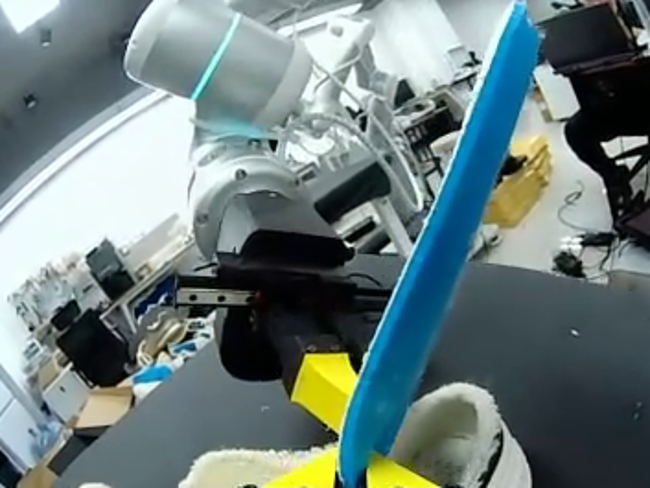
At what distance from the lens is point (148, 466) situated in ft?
1.168

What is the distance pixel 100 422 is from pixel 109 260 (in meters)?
3.348

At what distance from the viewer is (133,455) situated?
40.1cm

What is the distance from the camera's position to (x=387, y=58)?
17.960 ft

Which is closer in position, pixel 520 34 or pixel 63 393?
pixel 520 34

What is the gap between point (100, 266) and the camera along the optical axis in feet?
12.801

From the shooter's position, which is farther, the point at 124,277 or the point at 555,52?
the point at 124,277

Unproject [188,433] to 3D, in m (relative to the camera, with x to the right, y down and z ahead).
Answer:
(-0.156, 0.204, 0.377)

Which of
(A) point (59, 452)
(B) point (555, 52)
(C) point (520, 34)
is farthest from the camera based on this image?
(B) point (555, 52)

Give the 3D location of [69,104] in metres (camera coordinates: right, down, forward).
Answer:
(-2.906, -1.727, 3.553)

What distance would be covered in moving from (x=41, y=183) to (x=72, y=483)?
4.564m

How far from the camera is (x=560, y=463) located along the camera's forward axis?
0.457 ft

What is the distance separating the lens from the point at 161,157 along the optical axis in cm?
440.6

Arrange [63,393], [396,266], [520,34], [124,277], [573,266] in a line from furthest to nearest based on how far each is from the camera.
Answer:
[124,277]
[63,393]
[573,266]
[396,266]
[520,34]

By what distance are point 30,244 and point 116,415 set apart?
392.1cm

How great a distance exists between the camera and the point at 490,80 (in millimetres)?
78

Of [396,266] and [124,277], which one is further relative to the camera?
[124,277]

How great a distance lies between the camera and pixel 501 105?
0.078 meters

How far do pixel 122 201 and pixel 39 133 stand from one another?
4.576ft

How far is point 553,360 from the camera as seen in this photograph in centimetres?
20.1

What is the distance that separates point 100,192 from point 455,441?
4868mm

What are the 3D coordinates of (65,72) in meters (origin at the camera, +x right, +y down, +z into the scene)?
(-2.861, -2.032, 3.313)

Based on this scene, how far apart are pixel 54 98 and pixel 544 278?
16.071 feet
